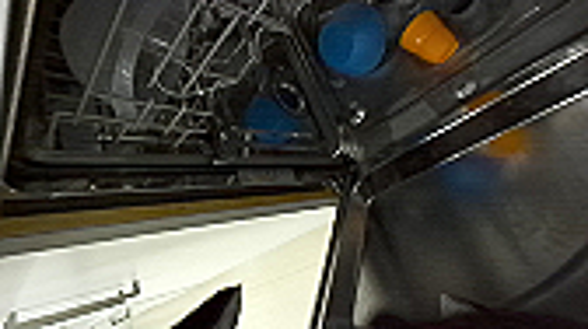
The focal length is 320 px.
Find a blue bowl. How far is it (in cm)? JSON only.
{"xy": [351, 36], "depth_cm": 62.5}
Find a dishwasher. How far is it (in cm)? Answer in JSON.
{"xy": [141, 85], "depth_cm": 35.3}
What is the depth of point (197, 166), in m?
0.434
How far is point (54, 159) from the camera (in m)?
0.323
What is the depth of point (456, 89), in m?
0.541
